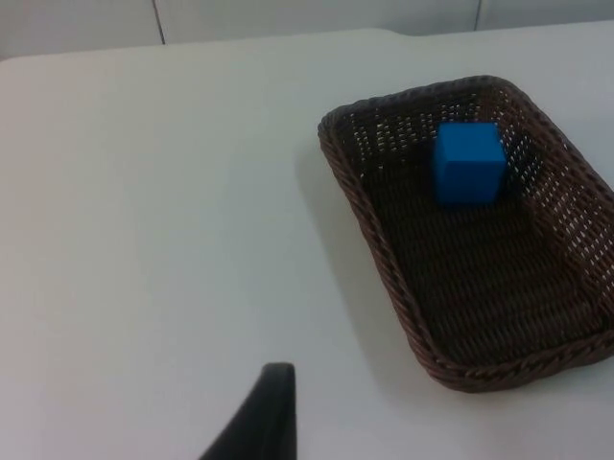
**If a grasp were aimed at the exact centre of this view, on which side of the small blue cube @ column 470, row 157 would the gripper close, right or left?**
Left

**If the image is split into two equal columns numbered 0 and 1 from the left, which holds the small blue cube @ column 470, row 157, column 1 or column 0?**
Column 1

